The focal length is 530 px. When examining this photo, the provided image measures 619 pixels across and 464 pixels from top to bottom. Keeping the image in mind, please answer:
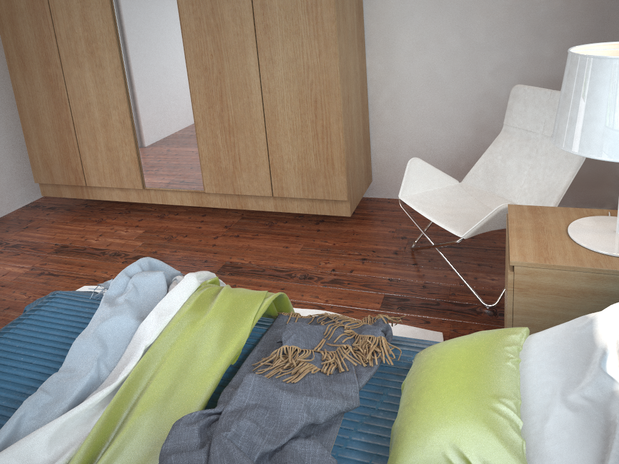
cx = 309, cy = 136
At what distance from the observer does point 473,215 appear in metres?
2.41

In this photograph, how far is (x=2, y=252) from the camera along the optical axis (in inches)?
122

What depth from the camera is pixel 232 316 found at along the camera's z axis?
162 cm

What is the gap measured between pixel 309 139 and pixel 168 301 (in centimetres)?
132

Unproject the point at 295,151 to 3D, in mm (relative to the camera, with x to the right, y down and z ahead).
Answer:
(-77, 81, 2863)

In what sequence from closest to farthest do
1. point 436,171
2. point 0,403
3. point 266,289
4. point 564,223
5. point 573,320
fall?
point 573,320 → point 0,403 → point 564,223 → point 266,289 → point 436,171

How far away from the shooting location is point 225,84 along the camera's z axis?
2.89 meters

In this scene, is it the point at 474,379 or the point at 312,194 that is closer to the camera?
the point at 474,379

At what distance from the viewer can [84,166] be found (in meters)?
3.39

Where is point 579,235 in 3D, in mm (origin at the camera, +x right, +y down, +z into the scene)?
(848, 313, 1657)

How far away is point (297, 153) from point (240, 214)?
2.43ft

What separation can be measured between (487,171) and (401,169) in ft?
2.39

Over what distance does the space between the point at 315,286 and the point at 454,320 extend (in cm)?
65

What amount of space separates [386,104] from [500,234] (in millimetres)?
995

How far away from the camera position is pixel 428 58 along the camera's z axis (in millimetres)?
3080

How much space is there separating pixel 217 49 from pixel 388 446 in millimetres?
2124

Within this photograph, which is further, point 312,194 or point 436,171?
point 312,194

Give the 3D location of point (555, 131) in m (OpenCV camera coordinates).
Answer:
(0.75, -0.02, 1.60)

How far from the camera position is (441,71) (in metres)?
3.08

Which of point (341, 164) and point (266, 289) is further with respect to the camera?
point (341, 164)

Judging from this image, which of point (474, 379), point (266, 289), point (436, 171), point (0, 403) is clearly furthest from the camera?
point (436, 171)

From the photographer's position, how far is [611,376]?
3.52ft

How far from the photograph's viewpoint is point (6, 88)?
3672 mm
